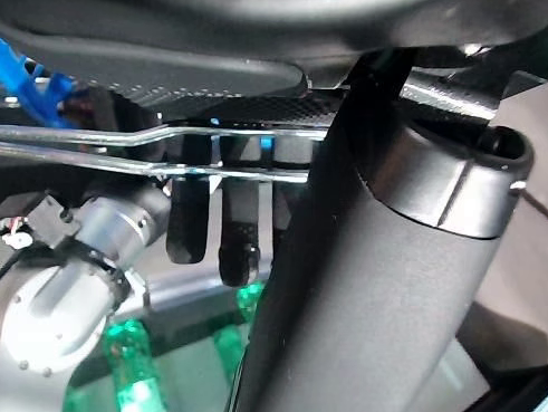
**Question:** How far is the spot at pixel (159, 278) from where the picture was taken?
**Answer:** 21.9 inches

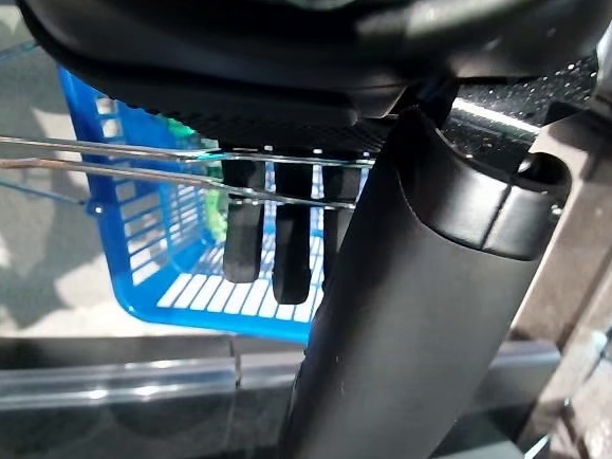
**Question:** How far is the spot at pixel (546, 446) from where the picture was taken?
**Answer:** 38.1 inches

